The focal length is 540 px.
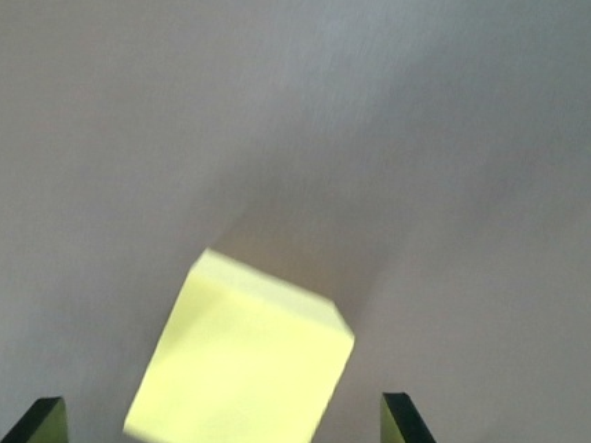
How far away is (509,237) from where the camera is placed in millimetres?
247

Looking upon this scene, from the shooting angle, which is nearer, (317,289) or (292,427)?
(292,427)

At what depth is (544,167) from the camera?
245mm

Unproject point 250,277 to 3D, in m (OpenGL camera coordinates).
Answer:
(-0.019, -0.023, -0.223)

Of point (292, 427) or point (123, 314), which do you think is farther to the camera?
point (123, 314)

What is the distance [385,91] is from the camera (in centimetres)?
23.9

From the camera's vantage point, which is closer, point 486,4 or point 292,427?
point 292,427

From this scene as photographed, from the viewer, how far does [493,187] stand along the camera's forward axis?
0.245 m

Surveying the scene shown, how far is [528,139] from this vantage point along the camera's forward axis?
244 mm

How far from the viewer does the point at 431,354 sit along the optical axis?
24.9 cm

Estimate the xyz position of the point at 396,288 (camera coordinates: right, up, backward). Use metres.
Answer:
(0.045, -0.030, -0.246)

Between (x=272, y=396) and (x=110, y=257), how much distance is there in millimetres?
101

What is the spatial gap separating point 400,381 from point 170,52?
0.181m

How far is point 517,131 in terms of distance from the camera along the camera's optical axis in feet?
0.798

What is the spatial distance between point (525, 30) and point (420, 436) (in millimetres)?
190

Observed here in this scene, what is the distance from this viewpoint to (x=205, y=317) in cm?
18.3

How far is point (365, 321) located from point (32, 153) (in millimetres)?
169

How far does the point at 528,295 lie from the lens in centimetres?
24.9

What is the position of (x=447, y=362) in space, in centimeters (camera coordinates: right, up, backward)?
(6.9, -6.4, -24.9)

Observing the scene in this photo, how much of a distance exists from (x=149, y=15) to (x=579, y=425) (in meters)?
0.271

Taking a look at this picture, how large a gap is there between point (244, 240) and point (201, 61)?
3.23 inches
